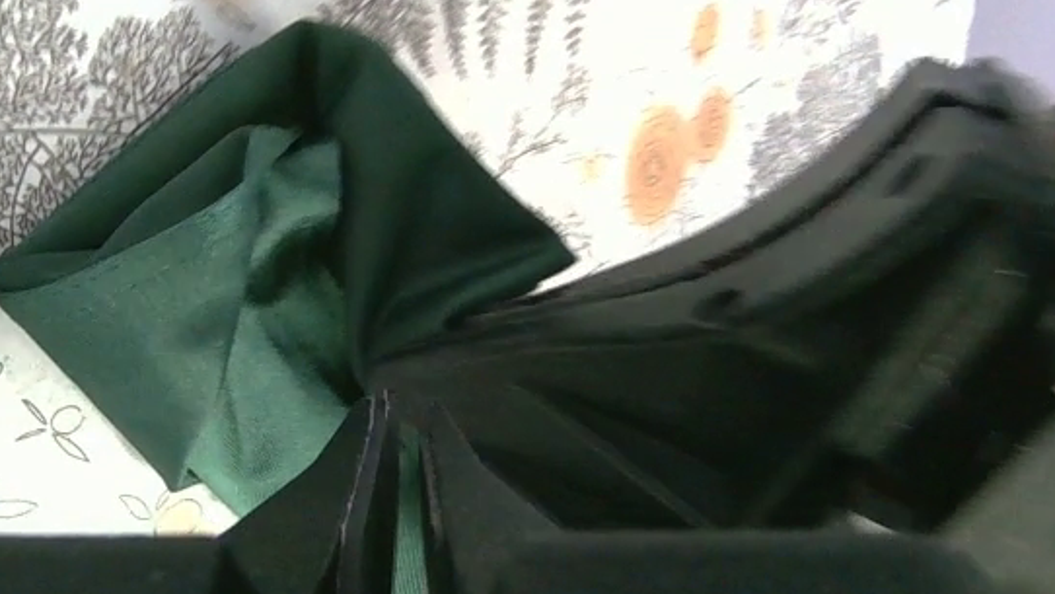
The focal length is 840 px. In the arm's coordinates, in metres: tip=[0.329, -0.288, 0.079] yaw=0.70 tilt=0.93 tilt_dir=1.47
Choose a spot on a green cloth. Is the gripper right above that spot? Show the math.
Green cloth: pixel (292, 228)
Going straight down, the gripper lands at: (257, 346)
Error right in the image ≈ 0.006 m
Error up in the image ≈ 0.025 m
Image right, in the arm's axes = (cos(yaw), sin(yaw)) = (cos(0.70), sin(0.70)) = (0.765, 0.644)
Image up, in the arm's axes = (-sin(yaw), cos(yaw)) = (-0.644, 0.765)
Move = error right * image right + error up * image up = 0.006 * (0.765, 0.644) + 0.025 * (-0.644, 0.765) = (-0.012, 0.023) m
New position = tip + move = (0.329, -0.288) + (-0.012, 0.023) = (0.317, -0.265) m
Distance to move = sqrt((-0.012)^2 + 0.023^2) = 0.026 m
Lined up (within 0.02 m)? 0.026 >= 0.02, so no
